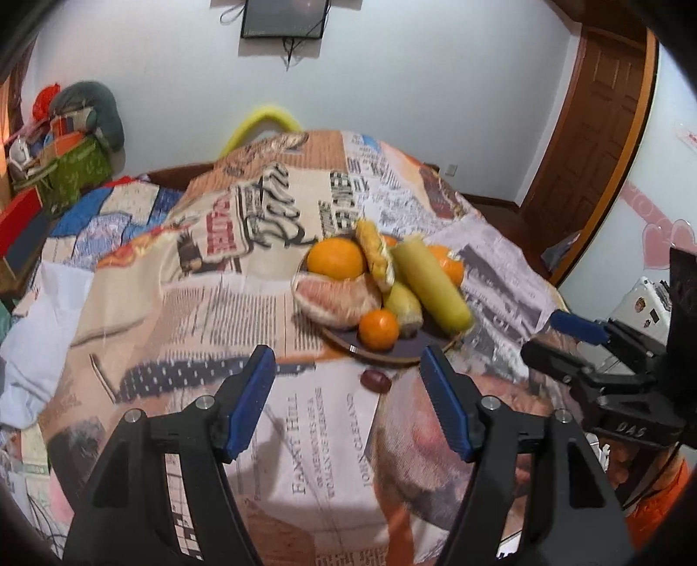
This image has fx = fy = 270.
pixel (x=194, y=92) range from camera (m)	0.95
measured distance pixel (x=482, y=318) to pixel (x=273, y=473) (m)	0.27
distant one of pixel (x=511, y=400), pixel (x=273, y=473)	pixel (x=511, y=400)
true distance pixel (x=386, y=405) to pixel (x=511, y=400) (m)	0.13
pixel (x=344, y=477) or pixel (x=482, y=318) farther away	pixel (x=482, y=318)
